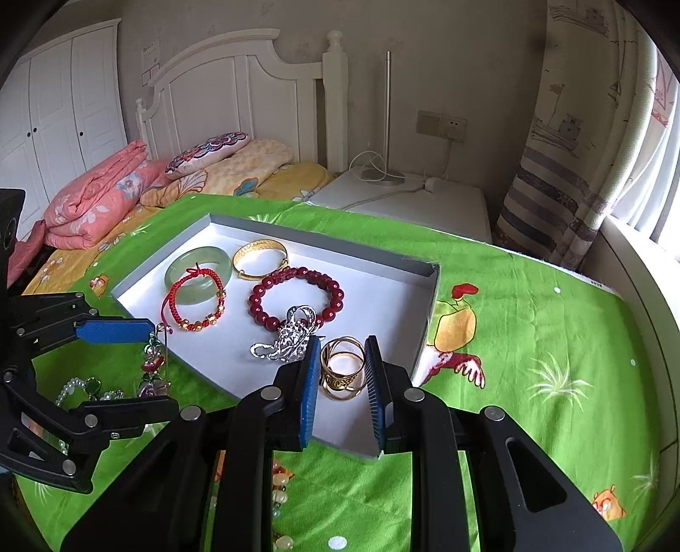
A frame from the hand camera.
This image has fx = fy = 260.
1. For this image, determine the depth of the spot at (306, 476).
Somewhere near 125 mm.
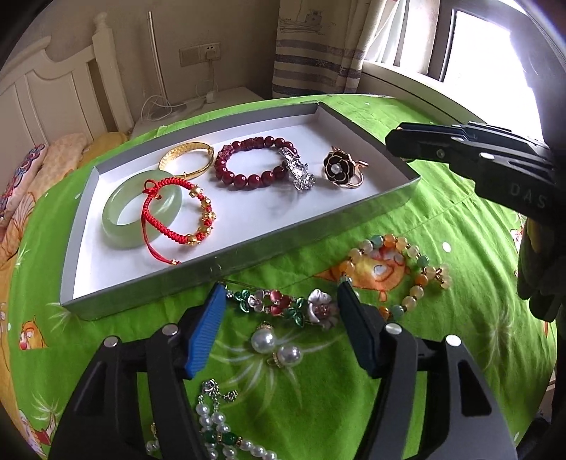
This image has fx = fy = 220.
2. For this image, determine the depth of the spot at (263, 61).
Somewhere near 772 mm.
